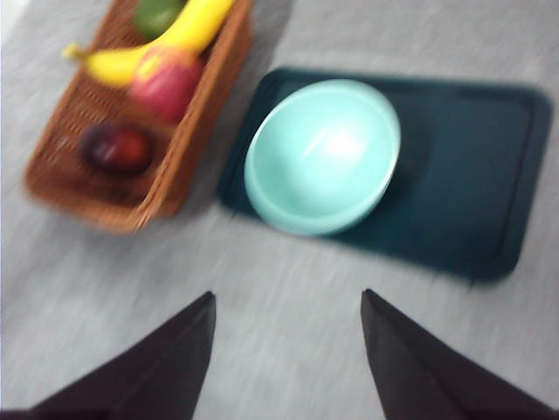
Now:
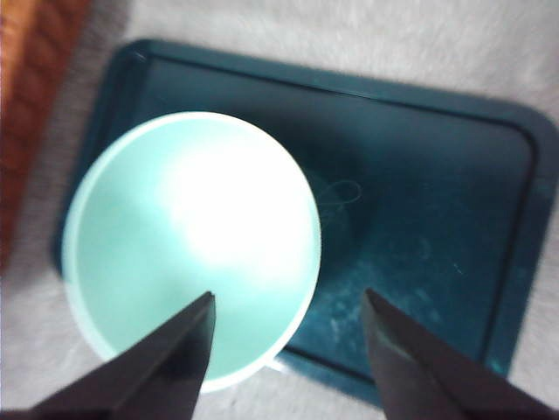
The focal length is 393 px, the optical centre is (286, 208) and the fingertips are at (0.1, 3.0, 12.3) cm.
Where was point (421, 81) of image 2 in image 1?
[460, 79]
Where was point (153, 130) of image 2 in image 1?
[296, 100]
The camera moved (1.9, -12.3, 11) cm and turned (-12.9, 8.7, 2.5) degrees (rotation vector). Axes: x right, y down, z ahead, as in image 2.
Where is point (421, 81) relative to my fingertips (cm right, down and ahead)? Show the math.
Same point in image 1: (460, 79)
Lens distortion: small
With the camera's turn undone = (460, 79) rotated by (12.9, -8.7, -2.5) degrees = (399, -25)
Disparity in y = -25 - 81 = -106 px
Pixels from centre = -25 - 208 = -233 px
Depth = (focal length * move down - pixels from centre * move ahead) / disparity = (393 * (-12.3) - (-233) * 11) / (-106) = (-4833.9 - (-2563)) / (-106) = -2270.9 / (-106) = 21.4 cm
Right of the camera = (x - centre x) * depth / focal length = (421 - 286) * 21.4 / 393 = 7.4 cm
Down from the camera = (y - centre y) * depth / focal length = (81 - 208) * 21.4 / 393 = -6.9 cm
From the fingertips = (right, down, depth) - fingertips = (7.4, -6.9, 21.4) - (0.1, 3.0, 12.3) = (7.3, -9.9, 9.1) cm
Is that point where the fingertips would close? no
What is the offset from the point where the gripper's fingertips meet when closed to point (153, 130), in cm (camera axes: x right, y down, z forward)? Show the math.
Same point in image 1: (296, 100)
Lens distortion: small
With the camera's turn undone = (296, 100) rotated by (12.9, -8.7, -2.5) degrees = (227, -4)
Disparity in y = -4 - 130 = -134 px
Pixels from centre = -4 - 208 = -212 px
Depth = (focal length * move down - pixels from centre * move ahead) / disparity = (393 * (-12.3) - (-212) * 11) / (-134) = (-4833.9 - (-2332)) / (-134) = -2501.9 / (-134) = 18.7 cm
Right of the camera = (x - centre x) * depth / focal length = (153 - 286) * 18.7 / 393 = -6.3 cm
Down from the camera = (y - centre y) * depth / focal length = (130 - 208) * 18.7 / 393 = -3.7 cm
From the fingertips = (right, down, depth) - fingertips = (-6.3, -3.7, 18.7) - (0.1, 3.0, 12.3) = (-6.4, -6.7, 6.4) cm
Is that point where the fingertips would close? no
